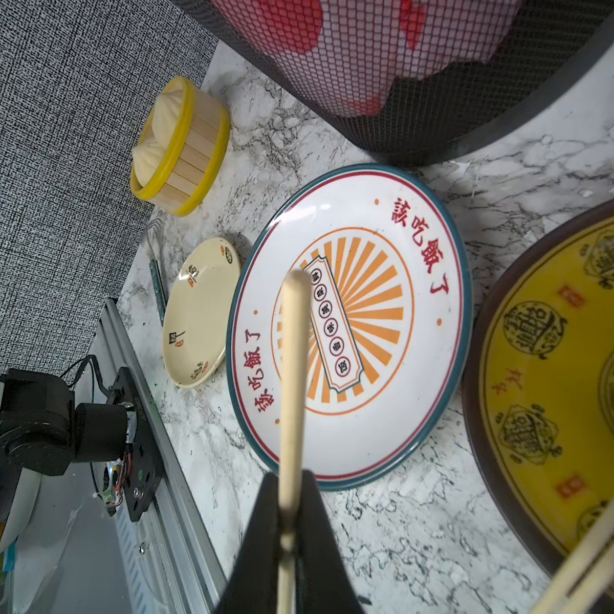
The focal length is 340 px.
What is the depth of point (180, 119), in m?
0.42
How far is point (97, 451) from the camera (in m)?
0.40
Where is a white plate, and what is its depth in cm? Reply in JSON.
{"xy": [365, 228], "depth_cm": 24.2}
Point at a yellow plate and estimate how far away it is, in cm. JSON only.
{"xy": [194, 325], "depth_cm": 39.5}
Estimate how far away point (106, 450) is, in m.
0.41
